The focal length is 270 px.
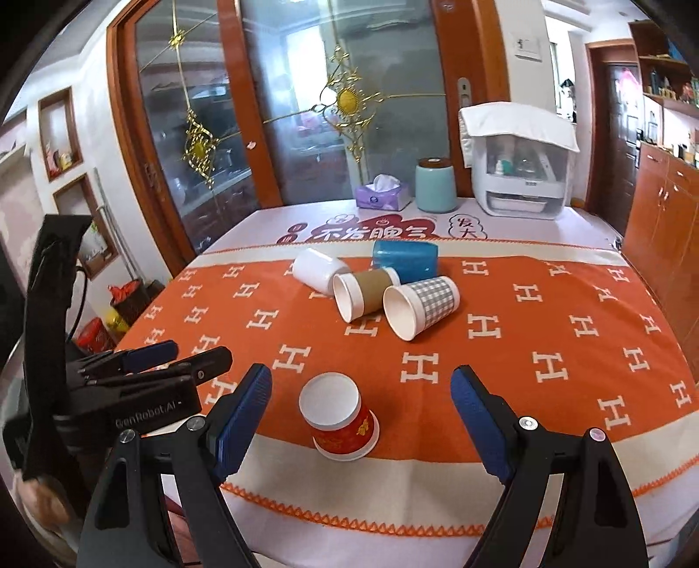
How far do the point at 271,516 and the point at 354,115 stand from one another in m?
0.945

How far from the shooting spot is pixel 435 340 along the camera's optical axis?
35.2 centimetres

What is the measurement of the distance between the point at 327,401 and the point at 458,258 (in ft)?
1.274

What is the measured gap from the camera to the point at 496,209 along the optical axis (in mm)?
616

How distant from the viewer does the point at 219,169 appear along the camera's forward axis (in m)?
0.929

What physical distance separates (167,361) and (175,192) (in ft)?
4.394

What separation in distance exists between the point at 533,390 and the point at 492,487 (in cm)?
12.9

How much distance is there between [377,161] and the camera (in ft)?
2.643

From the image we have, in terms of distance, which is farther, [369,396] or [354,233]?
[354,233]

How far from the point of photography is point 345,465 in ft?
0.784

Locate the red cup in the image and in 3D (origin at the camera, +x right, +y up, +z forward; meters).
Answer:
(341, 417), at (-0.016, -0.097, 0.206)

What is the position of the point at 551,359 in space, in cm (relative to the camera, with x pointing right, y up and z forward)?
(25.5, -7.9, 28.6)

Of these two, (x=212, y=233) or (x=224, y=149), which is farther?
(x=212, y=233)

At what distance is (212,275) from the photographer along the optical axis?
23.55 inches

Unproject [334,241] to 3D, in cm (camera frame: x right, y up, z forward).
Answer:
(-6.4, 13.8, 62.2)

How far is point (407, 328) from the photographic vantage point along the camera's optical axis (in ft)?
1.151

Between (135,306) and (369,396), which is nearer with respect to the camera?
(369,396)

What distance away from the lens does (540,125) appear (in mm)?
433
